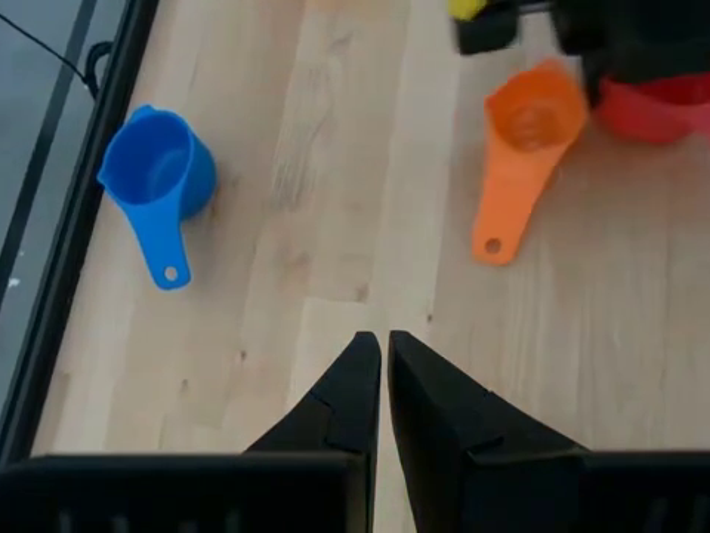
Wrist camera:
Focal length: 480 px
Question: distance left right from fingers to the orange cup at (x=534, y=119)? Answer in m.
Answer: right by 0.105 meters

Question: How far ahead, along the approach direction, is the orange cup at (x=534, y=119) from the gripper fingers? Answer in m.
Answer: around 0.211 meters

